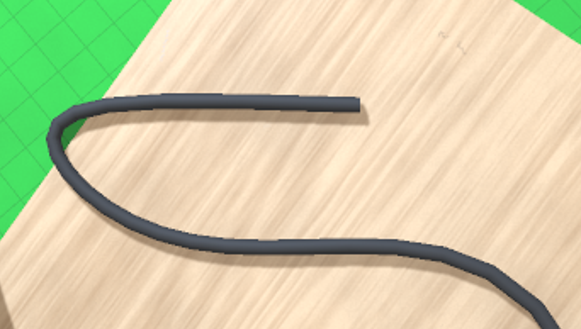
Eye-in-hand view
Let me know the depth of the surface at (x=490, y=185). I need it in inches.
11.4 in
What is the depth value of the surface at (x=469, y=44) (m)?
0.292 m
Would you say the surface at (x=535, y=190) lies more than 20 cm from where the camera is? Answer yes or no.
yes
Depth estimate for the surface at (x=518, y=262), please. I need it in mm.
287 mm
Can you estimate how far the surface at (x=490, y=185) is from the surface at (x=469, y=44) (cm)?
4.8 cm
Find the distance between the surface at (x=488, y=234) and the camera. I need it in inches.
11.3 in
